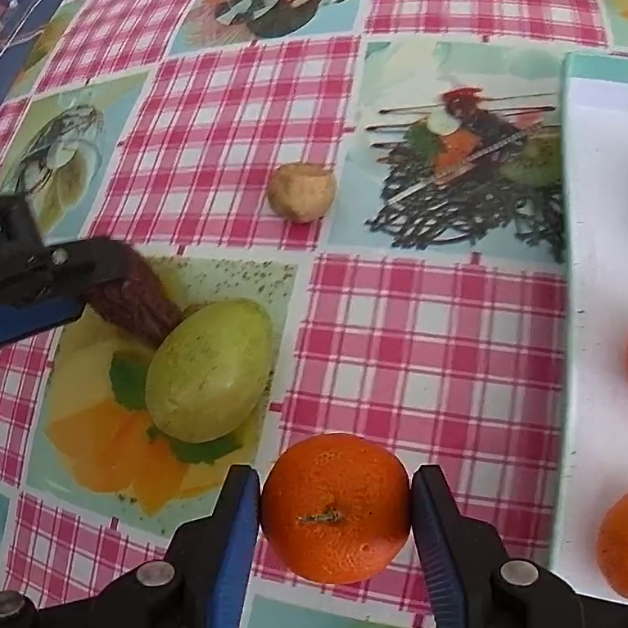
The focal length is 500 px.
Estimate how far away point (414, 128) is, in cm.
19.9
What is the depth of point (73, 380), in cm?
20.5
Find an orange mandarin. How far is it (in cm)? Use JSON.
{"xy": [334, 509], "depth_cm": 10.8}
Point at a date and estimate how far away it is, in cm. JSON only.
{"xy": [137, 303], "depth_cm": 18.1}
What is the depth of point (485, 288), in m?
0.17
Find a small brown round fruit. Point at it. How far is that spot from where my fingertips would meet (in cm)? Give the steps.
Where the fingertips would meet: at (334, 489), depth ≈ 12.9 cm
Small brown round fruit: at (301, 190), depth ≈ 18.0 cm
Ahead = object depth - fingertip depth = 18.0 - 12.9 = 5.1 cm
Right of the fingertips ≈ -1.2 cm
Down from the fingertips ≈ -9.6 cm
Total distance = sqrt(ahead^2 + right^2 + down^2) = sqrt(5.1^2 + (-1.2)^2 + (-9.6)^2) = 10.9 cm
